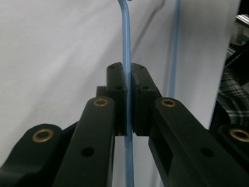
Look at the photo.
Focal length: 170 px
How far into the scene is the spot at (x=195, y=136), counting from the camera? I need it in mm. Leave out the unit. 60
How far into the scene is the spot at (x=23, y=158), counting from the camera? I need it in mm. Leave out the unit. 50
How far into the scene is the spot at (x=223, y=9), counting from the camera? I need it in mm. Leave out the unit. 266
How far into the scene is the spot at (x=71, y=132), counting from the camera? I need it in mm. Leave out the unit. 70
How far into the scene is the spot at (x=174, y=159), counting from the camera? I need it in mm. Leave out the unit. 61
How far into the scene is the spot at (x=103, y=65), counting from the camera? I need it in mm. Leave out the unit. 165
